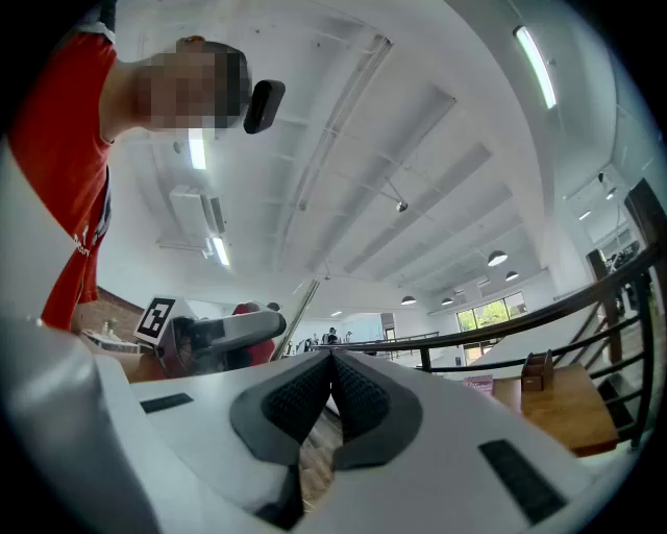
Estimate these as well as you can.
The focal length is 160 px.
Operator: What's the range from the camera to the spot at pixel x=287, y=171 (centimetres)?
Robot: 235.5cm.
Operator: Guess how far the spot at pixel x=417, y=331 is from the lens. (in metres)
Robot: 5.920m.
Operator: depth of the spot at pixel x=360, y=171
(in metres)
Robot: 2.572m.
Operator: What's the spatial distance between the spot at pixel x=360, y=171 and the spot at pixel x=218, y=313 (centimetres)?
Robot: 535.2cm.
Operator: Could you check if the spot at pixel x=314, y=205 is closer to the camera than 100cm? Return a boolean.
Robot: False
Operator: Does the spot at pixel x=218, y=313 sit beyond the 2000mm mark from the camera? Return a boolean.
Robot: True
